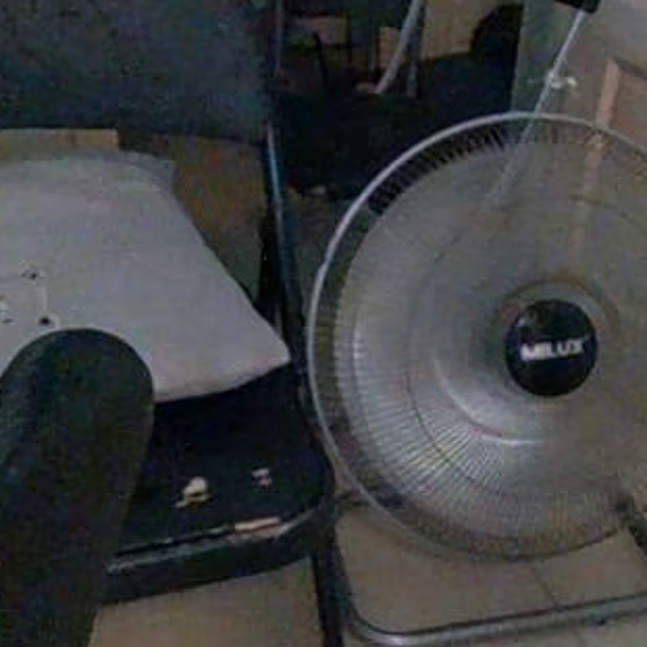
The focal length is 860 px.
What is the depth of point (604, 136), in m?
0.822
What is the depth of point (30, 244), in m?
0.663
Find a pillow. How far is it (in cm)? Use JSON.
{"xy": [28, 248], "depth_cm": 65.9}
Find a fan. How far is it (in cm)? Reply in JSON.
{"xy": [523, 294], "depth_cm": 80.2}
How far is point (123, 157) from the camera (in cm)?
77.9
